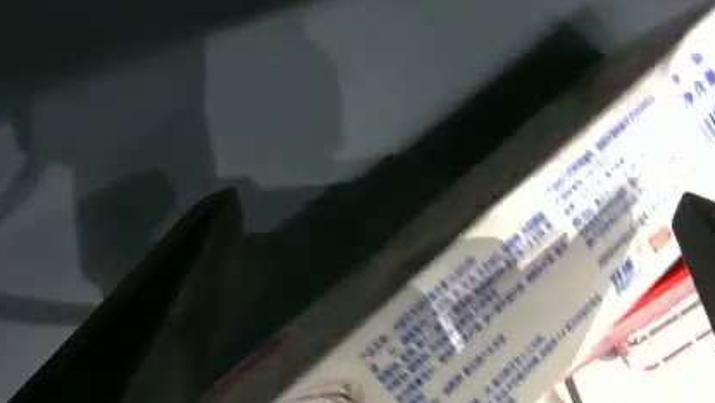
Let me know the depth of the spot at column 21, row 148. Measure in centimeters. 15.6 cm
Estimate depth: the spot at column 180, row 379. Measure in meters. 0.095 m
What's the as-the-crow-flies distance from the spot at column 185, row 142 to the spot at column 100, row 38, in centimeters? 3.4 cm
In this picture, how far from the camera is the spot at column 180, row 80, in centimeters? 16.9 cm
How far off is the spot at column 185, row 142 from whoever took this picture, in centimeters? 16.8 cm
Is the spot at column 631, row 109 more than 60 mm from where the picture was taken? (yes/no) yes
